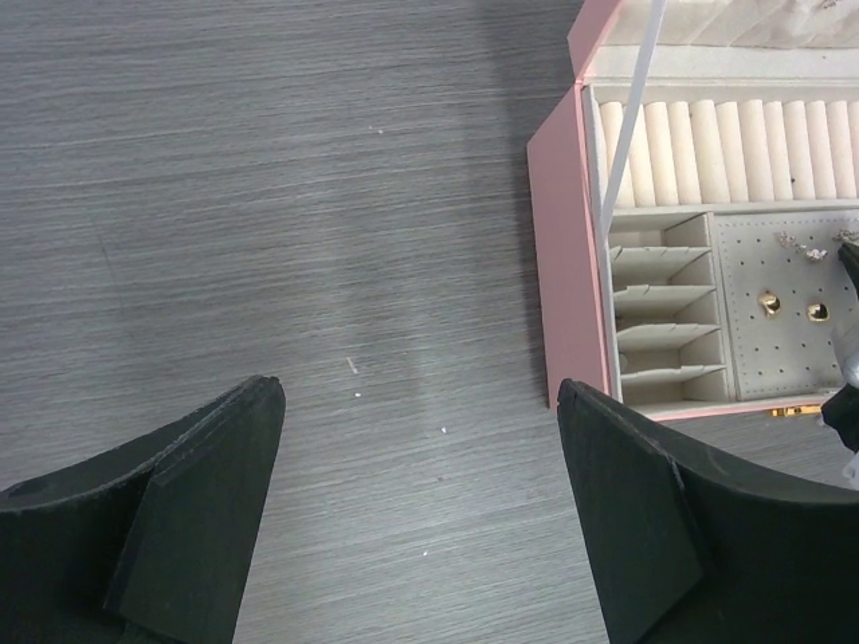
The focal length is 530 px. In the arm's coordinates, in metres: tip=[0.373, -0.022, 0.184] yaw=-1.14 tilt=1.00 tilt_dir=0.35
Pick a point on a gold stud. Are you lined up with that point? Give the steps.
Gold stud: at (771, 302)
Spot straight below the gripper: (385, 387)
Offset right in the image ≈ 0.191 m
Offset up in the image ≈ 0.043 m
Image right, in the arm's axes = (cos(yaw), sin(yaw)) = (cos(-1.14), sin(-1.14)) = (0.418, -0.909)
Image up, in the arm's axes = (-sin(yaw), cos(yaw)) = (0.909, 0.418)
Move = offset right × image right + offset up × image up = 0.191 × (0.418, -0.909) + 0.043 × (0.909, 0.418) = (0.119, -0.156) m
New position = tip + move = (0.373, -0.022) + (0.119, -0.156) = (0.492, -0.178) m
Length of the move = √(0.119² + (-0.156)²) = 0.196 m
Lined up (within 0.02 m)? 0.196 ≥ 0.02, so no
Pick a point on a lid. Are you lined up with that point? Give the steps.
Lid: at (732, 39)
Spot straight below the gripper: (385, 387)
Offset right in the image ≈ 0.171 m
Offset up in the image ≈ 0.179 m
Image right, in the arm's axes = (cos(yaw), sin(yaw)) = (cos(-1.14), sin(-1.14)) = (0.418, -0.909)
Image up, in the arm's axes = (-sin(yaw), cos(yaw)) = (0.909, 0.418)
Move = offset right × image right + offset up × image up = 0.171 × (0.418, -0.909) + 0.179 × (0.909, 0.418) = (0.234, -0.081) m
New position = tip + move = (0.373, -0.022) + (0.234, -0.081) = (0.607, -0.103) m
Length of the move = √(0.234² + (-0.081)²) = 0.248 m
Lined up (within 0.02 m)? 0.248 ≥ 0.02, so no
